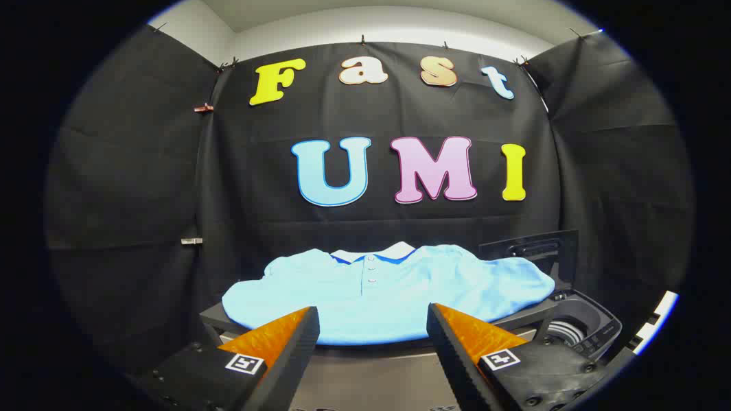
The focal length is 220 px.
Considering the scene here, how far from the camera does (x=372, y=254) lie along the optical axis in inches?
14.97

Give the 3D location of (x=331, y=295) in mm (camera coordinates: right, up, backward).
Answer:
(-40, -117, -236)

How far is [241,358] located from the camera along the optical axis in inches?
2.45

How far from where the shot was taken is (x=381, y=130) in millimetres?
887

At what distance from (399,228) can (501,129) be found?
74.2 cm

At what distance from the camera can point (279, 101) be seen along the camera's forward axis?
2.827 ft

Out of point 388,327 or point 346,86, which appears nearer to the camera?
point 388,327

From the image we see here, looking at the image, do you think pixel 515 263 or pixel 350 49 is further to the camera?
pixel 350 49

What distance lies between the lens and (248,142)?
0.862 meters

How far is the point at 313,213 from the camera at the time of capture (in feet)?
2.905

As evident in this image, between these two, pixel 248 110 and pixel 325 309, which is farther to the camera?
pixel 248 110

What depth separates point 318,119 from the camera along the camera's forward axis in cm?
87.2

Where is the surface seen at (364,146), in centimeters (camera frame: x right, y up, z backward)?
(-0.7, 27.5, -88.6)

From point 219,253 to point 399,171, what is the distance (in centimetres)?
88.7

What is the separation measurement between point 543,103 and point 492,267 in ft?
4.461

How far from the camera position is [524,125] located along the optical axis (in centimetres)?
88.7

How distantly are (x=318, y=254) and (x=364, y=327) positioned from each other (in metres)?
0.249
